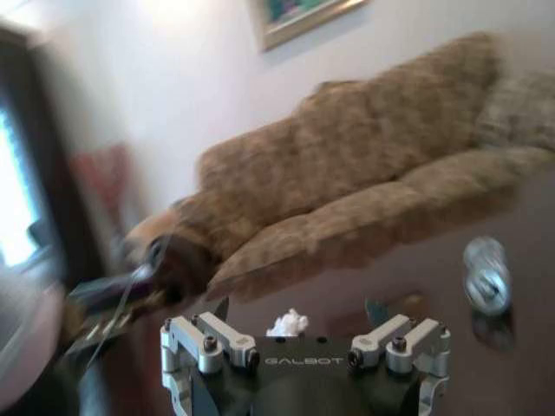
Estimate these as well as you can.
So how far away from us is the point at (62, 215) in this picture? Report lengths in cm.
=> approximately 218 centimetres
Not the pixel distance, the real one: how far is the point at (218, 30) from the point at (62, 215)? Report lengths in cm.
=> approximately 163 centimetres
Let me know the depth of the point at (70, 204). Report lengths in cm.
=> approximately 227 centimetres
